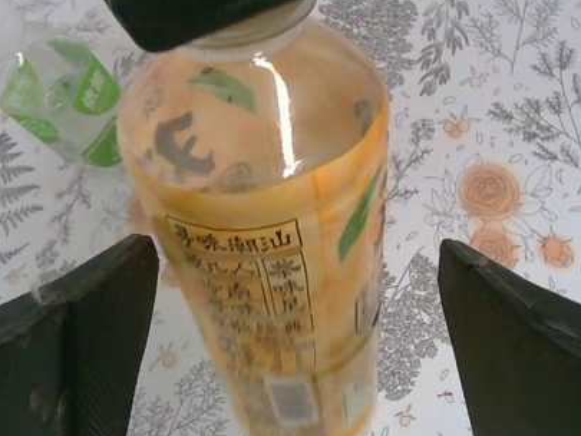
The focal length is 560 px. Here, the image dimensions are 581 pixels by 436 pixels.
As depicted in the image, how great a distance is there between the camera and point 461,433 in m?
0.330

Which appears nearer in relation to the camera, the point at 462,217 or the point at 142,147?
the point at 142,147

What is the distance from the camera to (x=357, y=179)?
0.116m

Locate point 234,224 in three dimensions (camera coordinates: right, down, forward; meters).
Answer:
(-0.011, 0.001, 0.114)

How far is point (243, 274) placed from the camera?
0.414ft

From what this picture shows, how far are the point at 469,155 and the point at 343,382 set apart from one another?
0.838 feet

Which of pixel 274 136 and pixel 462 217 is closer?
pixel 274 136

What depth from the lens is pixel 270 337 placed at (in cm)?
14.6

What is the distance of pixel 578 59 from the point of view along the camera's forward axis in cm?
39.3

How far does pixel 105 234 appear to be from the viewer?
0.416 meters

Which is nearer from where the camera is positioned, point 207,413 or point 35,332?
point 35,332

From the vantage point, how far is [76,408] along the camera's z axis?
106mm

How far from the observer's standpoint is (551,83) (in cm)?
39.1

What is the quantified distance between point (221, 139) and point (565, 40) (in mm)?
379

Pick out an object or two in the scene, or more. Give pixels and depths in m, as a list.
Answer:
- amber bottle (260, 334): 0.145 m

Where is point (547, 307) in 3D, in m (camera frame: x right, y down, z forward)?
(0.045, 0.016, 0.099)

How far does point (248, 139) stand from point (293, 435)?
12.2cm

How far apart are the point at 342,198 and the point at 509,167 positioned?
0.296 m
